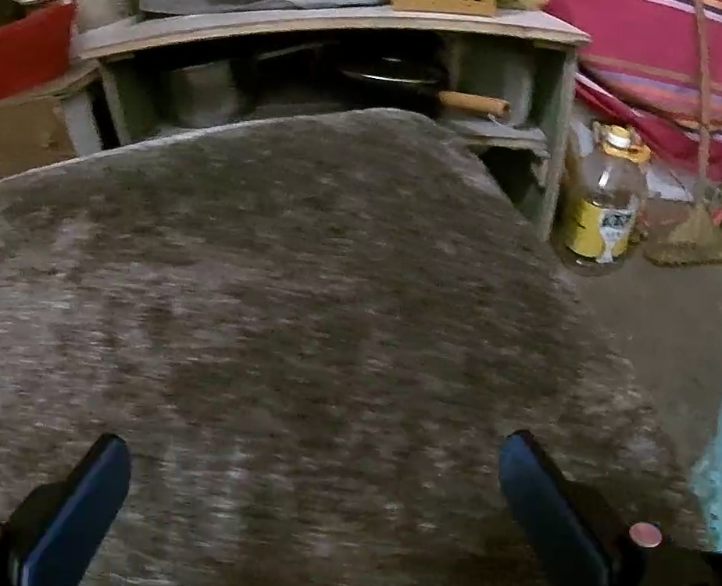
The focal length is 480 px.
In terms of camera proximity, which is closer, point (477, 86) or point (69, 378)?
point (69, 378)

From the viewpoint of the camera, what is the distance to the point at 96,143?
2.203 ft

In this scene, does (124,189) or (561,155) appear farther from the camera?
(561,155)

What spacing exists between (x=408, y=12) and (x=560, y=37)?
22.3cm

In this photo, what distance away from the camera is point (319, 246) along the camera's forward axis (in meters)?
0.27

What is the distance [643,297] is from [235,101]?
0.96 metres

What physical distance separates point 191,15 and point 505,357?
84.6 centimetres

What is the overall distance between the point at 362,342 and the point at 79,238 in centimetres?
21.2

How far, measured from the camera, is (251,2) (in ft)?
2.24

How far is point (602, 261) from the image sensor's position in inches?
39.50

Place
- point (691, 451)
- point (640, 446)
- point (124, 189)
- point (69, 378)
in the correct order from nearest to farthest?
1. point (640, 446)
2. point (69, 378)
3. point (124, 189)
4. point (691, 451)

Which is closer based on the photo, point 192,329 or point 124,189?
point 192,329

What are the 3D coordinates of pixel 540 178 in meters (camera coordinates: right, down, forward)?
(0.308, -0.194, 0.765)

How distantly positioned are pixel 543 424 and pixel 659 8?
1.21m

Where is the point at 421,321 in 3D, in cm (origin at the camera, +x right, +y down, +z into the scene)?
(2.8, 1.3, 21.9)

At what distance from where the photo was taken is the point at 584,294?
98.0 centimetres

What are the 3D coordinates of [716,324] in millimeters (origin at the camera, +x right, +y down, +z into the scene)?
(844, 69, 906)

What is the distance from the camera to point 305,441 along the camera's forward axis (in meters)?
0.17

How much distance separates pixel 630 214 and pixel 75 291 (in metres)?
1.06

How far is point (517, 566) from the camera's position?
0.13 meters

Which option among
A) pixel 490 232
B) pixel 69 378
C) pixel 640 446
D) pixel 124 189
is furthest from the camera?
pixel 124 189

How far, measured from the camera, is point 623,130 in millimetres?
898

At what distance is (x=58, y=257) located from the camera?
0.886ft
